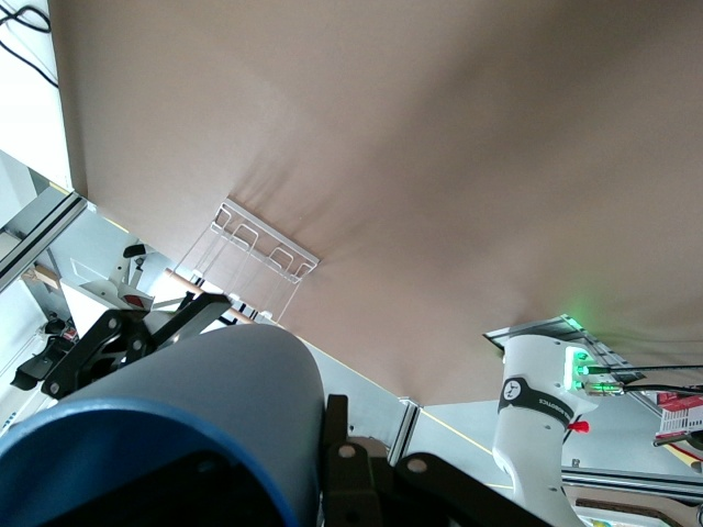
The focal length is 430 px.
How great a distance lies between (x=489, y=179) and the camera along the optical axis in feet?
1.825

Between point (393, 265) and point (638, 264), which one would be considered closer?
point (638, 264)

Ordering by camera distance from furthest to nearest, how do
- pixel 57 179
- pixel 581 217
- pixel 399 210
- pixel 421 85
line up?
1. pixel 57 179
2. pixel 399 210
3. pixel 581 217
4. pixel 421 85

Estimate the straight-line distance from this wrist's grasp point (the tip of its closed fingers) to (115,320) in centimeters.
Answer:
24.1

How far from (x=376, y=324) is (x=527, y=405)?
413 mm

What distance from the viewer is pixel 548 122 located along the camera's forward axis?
46.4 cm

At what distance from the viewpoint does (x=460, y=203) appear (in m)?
0.610

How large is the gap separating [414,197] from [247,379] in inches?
21.63

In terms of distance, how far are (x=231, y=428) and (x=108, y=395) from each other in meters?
0.029

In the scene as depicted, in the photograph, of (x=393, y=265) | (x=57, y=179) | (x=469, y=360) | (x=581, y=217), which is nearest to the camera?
(x=581, y=217)

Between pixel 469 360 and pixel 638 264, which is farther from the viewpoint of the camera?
pixel 469 360

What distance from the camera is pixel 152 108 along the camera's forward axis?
0.712 m

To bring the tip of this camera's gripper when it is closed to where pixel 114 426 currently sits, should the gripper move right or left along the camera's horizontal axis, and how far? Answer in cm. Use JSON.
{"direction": "left", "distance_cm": 7.0}

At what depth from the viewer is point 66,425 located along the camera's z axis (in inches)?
4.78

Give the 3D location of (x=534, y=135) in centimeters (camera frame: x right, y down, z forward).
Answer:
(20.5, -14.8, 48.2)

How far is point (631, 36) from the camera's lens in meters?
0.373

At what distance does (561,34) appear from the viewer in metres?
0.392

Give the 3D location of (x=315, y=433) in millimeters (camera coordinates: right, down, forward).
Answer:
(-12, 50, 127)

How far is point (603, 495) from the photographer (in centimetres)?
122.0

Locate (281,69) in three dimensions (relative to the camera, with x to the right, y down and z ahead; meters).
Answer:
(-0.094, -0.253, 0.547)

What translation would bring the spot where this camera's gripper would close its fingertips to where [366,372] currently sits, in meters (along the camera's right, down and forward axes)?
(0.049, 0.280, 1.178)

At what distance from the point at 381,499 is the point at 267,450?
0.033 meters

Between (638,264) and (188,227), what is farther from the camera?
(188,227)

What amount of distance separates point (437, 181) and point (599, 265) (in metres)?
0.259

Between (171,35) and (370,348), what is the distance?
0.859 meters

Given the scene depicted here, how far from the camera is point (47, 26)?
0.657m

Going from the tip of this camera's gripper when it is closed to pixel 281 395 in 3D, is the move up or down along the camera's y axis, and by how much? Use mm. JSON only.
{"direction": "up", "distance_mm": 22}
